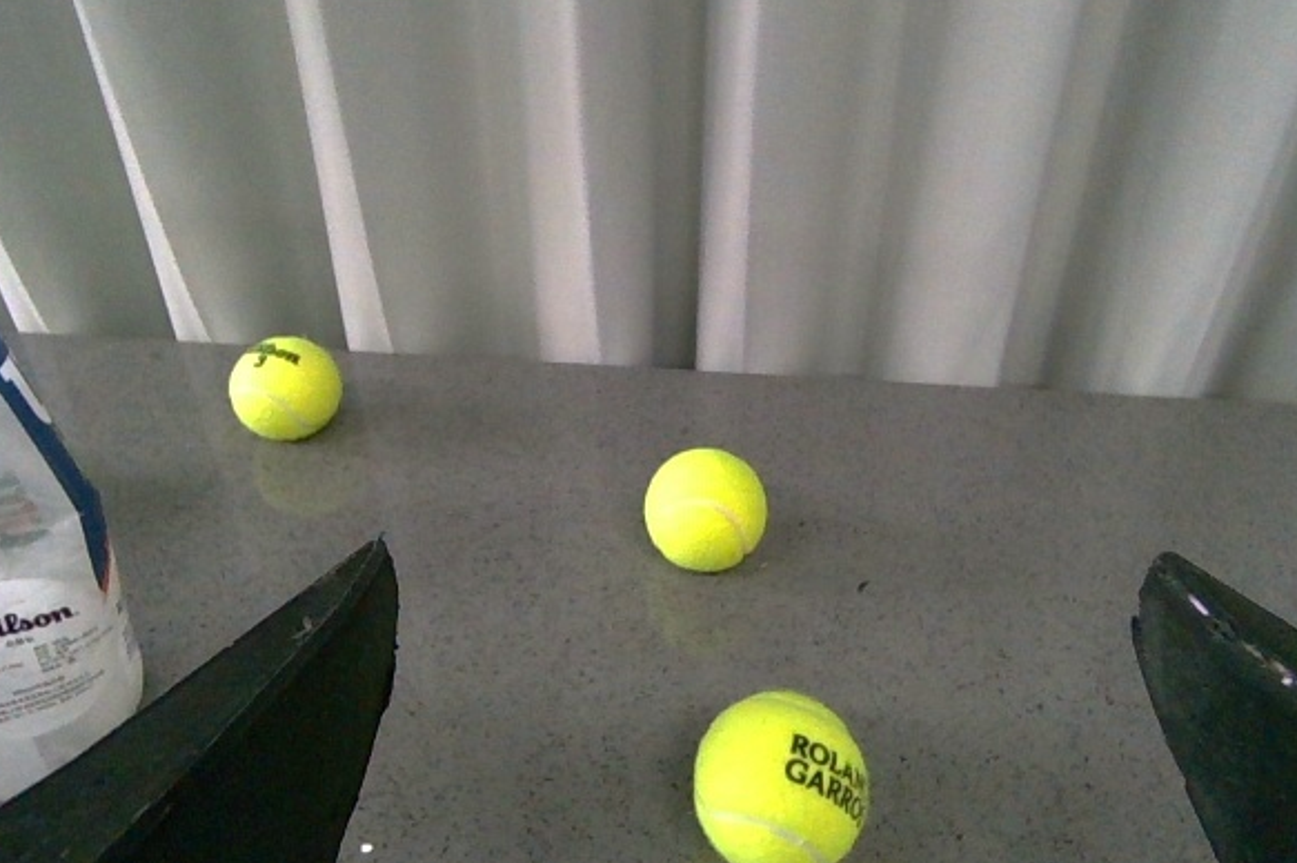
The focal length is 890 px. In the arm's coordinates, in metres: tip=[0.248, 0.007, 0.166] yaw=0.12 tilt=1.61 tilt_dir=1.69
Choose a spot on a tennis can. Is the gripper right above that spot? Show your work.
Tennis can: pixel (34, 588)
Where the gripper would land: below the picture
Gap right in the picture: about -0.246 m
Gap up in the picture: about 0.169 m
Picture right, in the arm's axes = (cos(yaw), sin(yaw)) = (cos(0.12), sin(0.12)) = (0.993, 0.120)
Picture up, in the arm's axes = (-sin(yaw), cos(yaw)) = (-0.120, 0.993)
Move = gap right * picture right + gap up * picture up = -0.246 * (0.993, 0.120) + 0.169 * (-0.120, 0.993) = (-0.265, 0.138) m
New position = tip + move = (0.248, 0.007) + (-0.265, 0.138) = (-0.017, 0.145) m
Length of the move = sqrt((-0.265)^2 + 0.138^2) = 0.299 m
Lined up (within 0.02 m)? 0.299 >= 0.02, so no
